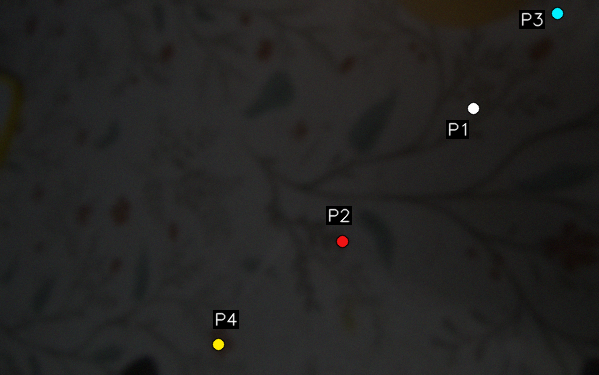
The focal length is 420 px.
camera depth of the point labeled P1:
0.157 meters
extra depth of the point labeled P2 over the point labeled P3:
0.045 meters
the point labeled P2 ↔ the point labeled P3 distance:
0.122 meters
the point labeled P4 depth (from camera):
0.220 meters
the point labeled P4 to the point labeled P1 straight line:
0.158 meters
